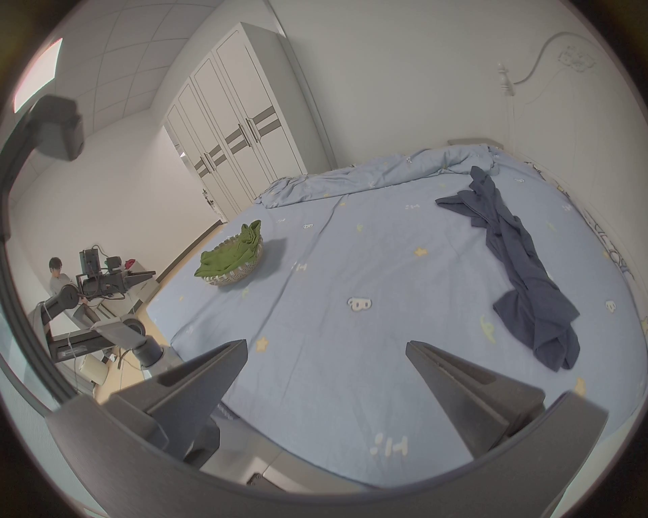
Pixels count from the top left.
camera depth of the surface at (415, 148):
1330 mm
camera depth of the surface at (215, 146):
1497 mm
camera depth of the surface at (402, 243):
440 mm
